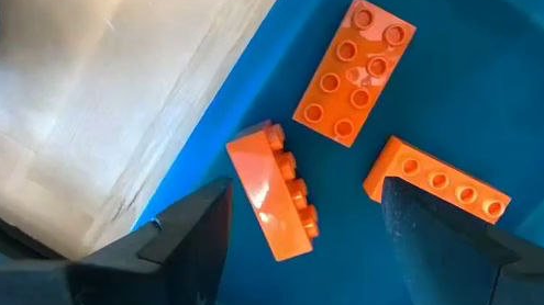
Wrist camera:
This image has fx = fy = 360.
With the camera held level facing south, which way from centre lies the long orange block @ (373,36), west or east? West.
Of the two upright gridlines in a rule-of-thirds overlay, which one, left or right, is closer to the long orange block @ (373,36)? Right.
